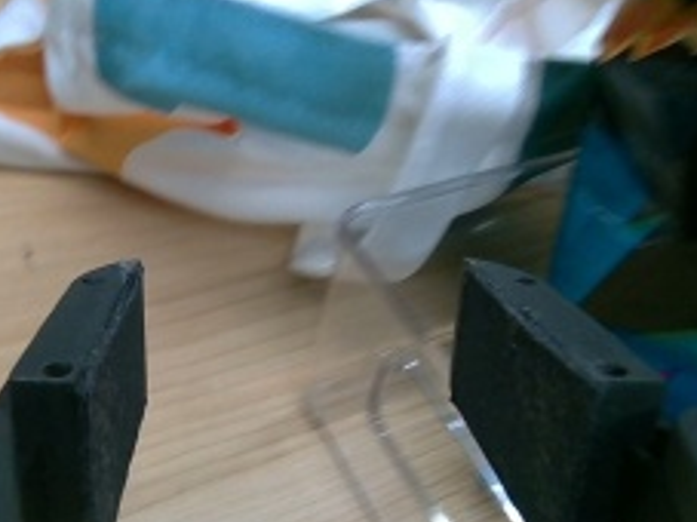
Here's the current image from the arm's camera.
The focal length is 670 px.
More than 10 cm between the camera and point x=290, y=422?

Yes

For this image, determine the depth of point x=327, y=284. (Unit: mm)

264 mm

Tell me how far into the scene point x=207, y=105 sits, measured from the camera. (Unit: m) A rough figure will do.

0.19 m

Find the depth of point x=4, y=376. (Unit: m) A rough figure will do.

0.20 m

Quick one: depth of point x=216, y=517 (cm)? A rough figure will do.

19 cm

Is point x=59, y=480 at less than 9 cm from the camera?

Yes

